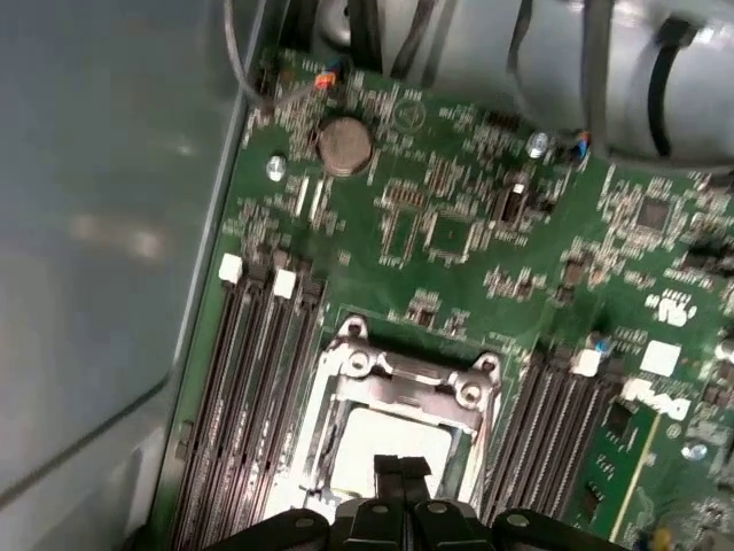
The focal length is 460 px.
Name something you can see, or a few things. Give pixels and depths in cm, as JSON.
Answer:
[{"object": "cpu cover", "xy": [407, 381], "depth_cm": 17.8}]

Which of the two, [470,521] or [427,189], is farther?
[427,189]

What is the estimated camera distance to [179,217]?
14.9cm

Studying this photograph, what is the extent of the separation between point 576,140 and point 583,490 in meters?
0.134

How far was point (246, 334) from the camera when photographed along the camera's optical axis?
18.1 cm

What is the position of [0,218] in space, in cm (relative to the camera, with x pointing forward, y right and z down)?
(7.7, -6.3, -1.1)

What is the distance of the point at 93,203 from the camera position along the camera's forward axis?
0.333 feet

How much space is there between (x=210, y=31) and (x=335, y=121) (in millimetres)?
51

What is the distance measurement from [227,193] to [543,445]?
16.3 cm

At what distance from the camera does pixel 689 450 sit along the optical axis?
184mm

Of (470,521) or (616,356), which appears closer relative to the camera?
(470,521)

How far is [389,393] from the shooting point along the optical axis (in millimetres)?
178

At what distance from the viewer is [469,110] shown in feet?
0.566

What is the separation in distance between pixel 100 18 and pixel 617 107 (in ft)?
0.595

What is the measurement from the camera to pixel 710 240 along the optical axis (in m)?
0.176

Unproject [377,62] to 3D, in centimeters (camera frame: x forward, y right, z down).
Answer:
(18.2, 0.4, -8.9)

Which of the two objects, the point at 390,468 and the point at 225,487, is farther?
the point at 225,487

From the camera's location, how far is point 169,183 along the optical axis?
0.135 metres
